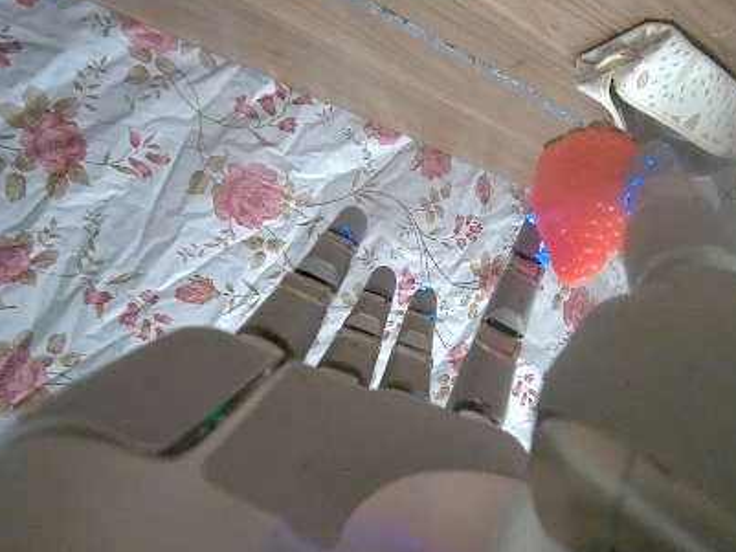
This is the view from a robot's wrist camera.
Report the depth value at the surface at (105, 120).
Approx. 52.9cm
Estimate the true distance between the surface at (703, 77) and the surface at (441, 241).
Approx. 41.9cm
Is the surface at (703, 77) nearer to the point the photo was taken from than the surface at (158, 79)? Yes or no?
Yes
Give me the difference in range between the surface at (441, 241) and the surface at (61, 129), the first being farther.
Approx. 11.9cm
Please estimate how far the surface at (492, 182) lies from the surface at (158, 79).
Approx. 46.5cm
